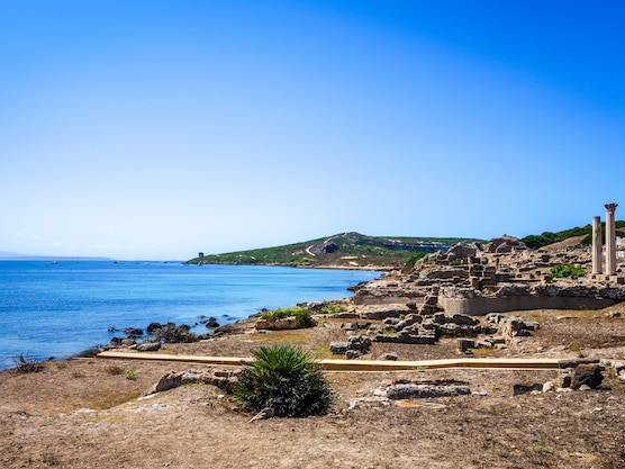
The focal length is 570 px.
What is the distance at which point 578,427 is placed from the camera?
857 cm

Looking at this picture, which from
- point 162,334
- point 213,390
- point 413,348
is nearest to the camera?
point 213,390

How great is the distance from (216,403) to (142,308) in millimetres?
45286

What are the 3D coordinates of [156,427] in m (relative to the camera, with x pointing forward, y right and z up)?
(9.41, -2.59, -3.22)

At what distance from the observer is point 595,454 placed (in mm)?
7440

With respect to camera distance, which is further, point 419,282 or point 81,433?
point 419,282

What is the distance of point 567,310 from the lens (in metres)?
26.0

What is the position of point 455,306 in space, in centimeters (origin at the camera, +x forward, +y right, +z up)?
(2747, 685, -345)

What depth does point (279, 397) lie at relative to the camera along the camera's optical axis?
1046cm

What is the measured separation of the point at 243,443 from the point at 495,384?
253 inches

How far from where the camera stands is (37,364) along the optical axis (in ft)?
58.1

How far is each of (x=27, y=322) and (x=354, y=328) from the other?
91.6 ft

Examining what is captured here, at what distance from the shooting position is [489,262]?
63757mm

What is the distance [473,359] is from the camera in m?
15.5

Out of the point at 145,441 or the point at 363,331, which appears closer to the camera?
the point at 145,441

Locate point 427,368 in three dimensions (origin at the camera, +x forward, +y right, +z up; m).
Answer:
(14.79, 2.97, -3.46)

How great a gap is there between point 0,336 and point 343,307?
2064 centimetres

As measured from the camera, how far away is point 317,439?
8388 millimetres

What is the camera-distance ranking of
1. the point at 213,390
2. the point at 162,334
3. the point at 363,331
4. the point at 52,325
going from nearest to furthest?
1. the point at 213,390
2. the point at 363,331
3. the point at 162,334
4. the point at 52,325

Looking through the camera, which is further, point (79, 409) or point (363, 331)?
point (363, 331)

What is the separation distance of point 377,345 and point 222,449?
12.9 m

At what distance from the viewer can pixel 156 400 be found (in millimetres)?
11859

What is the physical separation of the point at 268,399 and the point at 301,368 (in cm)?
94
